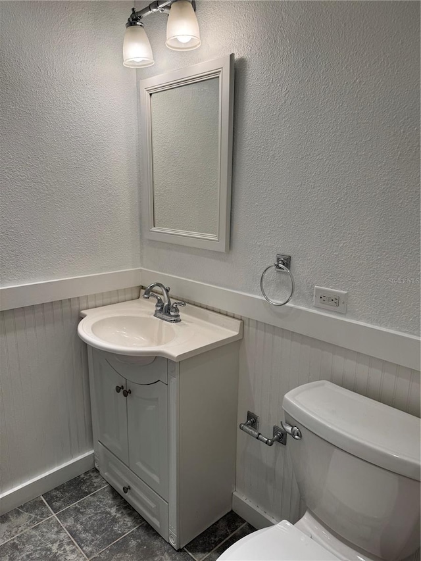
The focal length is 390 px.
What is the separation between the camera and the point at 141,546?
1.54 m

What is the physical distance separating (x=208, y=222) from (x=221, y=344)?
502mm

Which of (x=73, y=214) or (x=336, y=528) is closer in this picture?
(x=336, y=528)

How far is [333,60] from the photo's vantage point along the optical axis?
1183 millimetres

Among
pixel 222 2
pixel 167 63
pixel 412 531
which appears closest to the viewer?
pixel 412 531

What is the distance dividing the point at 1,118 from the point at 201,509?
172cm

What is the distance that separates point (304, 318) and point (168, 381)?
0.54 m

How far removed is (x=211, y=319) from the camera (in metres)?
1.67

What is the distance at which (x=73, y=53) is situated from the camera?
1646 mm

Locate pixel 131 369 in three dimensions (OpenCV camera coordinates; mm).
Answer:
(-316, 356, 1572)

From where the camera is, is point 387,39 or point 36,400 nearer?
point 387,39

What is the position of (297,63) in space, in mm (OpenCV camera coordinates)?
(278, -698, 1270)

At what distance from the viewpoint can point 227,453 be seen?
1662mm

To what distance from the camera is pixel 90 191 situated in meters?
1.80

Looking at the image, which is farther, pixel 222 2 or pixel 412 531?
pixel 222 2

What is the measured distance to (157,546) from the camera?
1.54 m

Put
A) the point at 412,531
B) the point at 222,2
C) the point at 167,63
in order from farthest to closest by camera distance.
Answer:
the point at 167,63, the point at 222,2, the point at 412,531

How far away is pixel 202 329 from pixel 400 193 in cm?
88

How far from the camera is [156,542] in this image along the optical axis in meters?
1.56

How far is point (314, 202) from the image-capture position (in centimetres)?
129

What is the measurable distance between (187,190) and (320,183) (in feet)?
2.12

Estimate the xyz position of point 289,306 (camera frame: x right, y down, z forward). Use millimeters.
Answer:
(281, 91, 1400)

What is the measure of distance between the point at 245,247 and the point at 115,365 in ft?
2.41
